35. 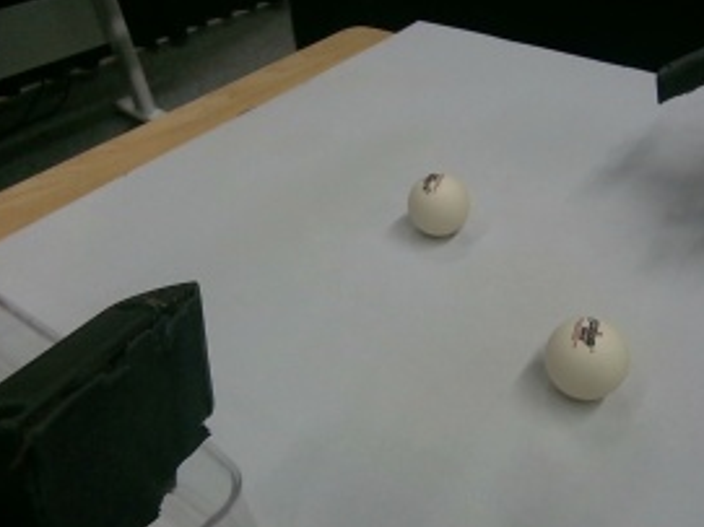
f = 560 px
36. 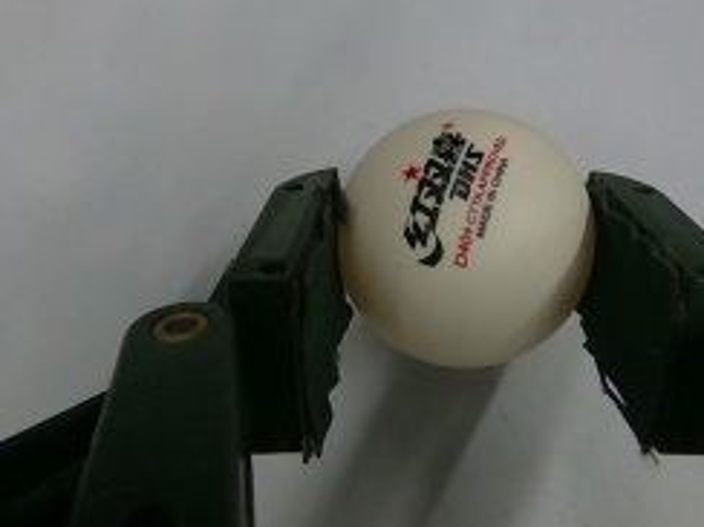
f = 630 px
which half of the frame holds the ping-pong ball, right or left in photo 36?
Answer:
right
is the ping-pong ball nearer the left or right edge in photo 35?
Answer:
right
